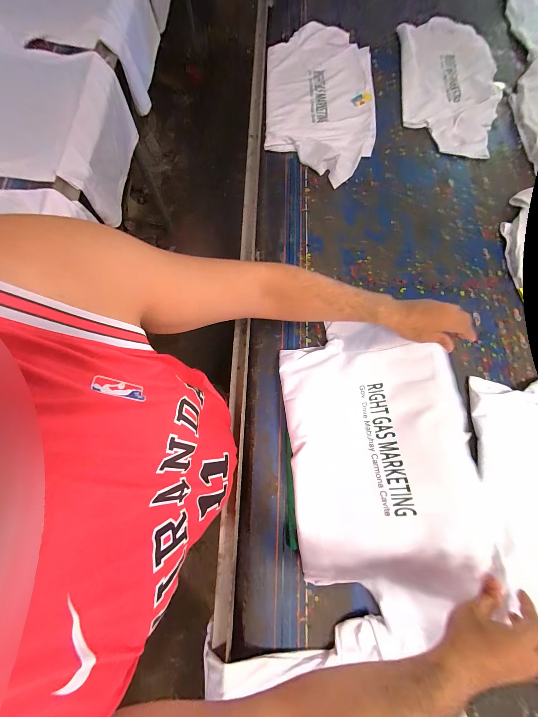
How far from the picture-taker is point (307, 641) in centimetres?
48.5

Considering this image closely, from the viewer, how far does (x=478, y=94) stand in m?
0.835

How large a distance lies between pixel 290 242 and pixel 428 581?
0.790 m

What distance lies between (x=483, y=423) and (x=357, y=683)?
0.534m

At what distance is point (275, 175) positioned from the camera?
79.4cm

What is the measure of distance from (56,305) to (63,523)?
5.65 inches

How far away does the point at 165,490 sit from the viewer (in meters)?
0.245

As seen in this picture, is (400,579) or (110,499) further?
(400,579)

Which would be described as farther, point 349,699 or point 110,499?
point 349,699

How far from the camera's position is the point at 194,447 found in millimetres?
297

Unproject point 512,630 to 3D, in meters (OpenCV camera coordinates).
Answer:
(0.313, 0.350, 0.322)

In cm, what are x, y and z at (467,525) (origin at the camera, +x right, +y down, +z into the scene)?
(33.9, 28.5, 42.8)

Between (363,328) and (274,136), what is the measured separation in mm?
666

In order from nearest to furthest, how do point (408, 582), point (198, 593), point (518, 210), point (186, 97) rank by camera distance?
point (408, 582) → point (518, 210) → point (198, 593) → point (186, 97)

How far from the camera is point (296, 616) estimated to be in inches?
19.65

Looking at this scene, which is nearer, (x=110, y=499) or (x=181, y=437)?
(x=110, y=499)

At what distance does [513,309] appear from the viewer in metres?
0.665

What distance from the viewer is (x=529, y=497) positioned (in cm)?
54.8

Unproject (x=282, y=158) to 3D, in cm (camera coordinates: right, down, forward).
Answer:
(4.2, -62.7, 78.6)

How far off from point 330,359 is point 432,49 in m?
1.226

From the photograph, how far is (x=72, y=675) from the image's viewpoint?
0.152 m

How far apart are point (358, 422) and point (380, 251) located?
48.4cm

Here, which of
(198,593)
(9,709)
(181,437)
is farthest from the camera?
(198,593)
